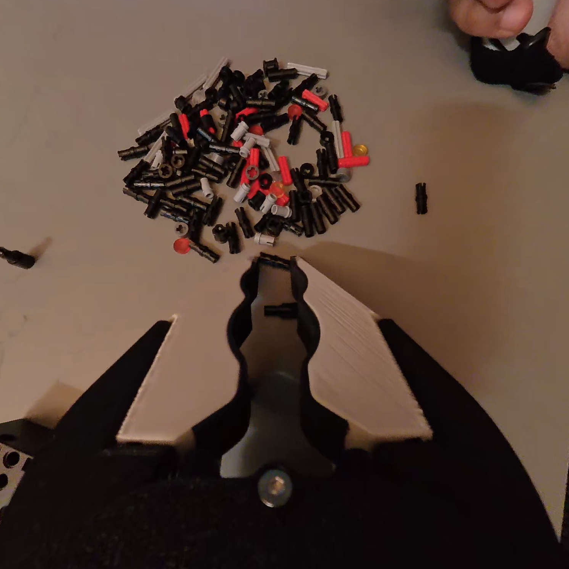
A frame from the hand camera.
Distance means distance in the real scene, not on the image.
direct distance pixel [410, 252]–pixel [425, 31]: 14.3 centimetres
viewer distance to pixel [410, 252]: 16.0 centimetres
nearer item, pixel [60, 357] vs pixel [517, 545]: pixel [517, 545]
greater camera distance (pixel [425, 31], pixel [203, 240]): pixel [425, 31]
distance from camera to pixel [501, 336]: 15.0 centimetres
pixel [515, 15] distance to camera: 14.8 centimetres
